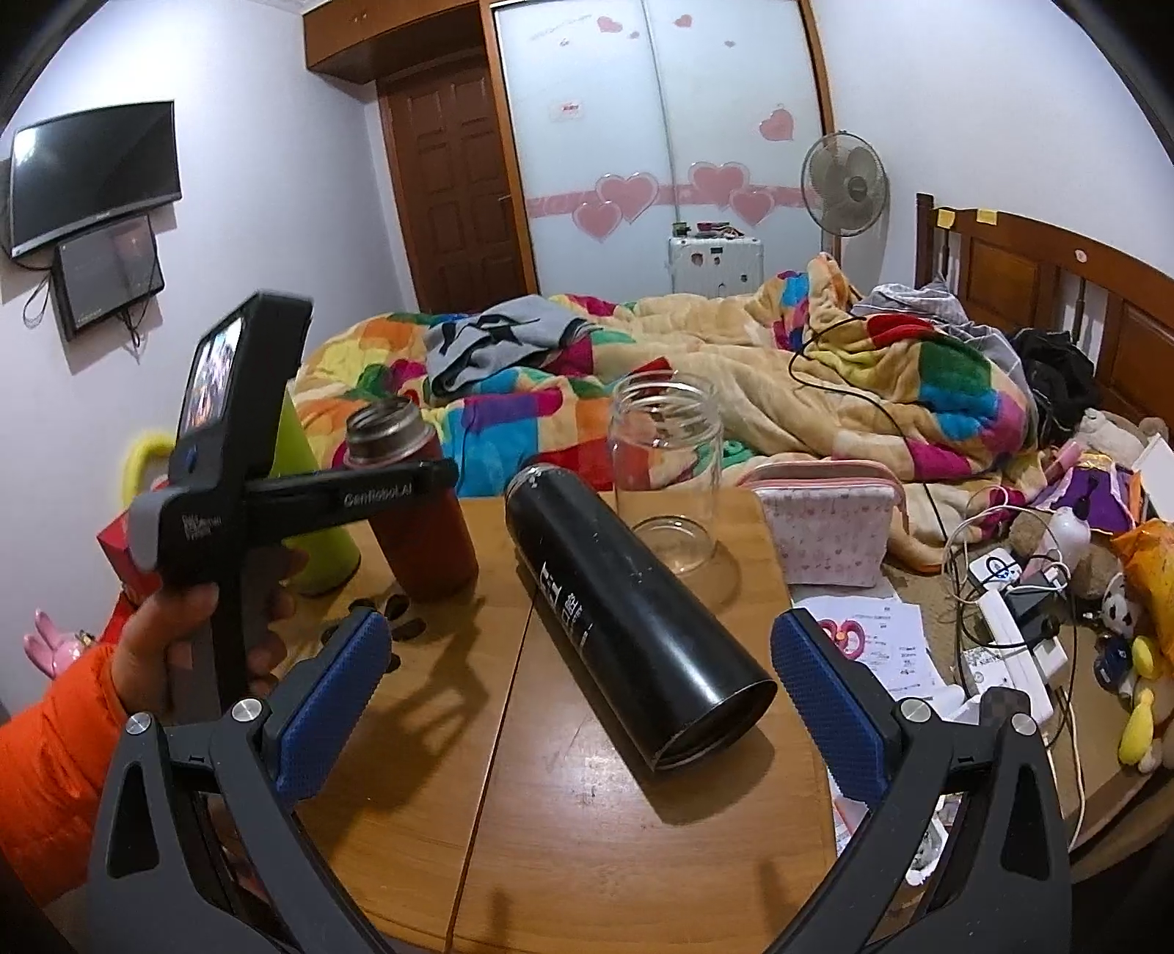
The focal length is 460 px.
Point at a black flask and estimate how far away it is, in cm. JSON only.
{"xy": [631, 616], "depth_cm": 19.0}
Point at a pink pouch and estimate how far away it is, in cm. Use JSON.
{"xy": [830, 520], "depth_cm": 43.2}
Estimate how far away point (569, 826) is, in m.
0.163
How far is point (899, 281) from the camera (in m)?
1.335
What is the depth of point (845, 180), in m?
1.181
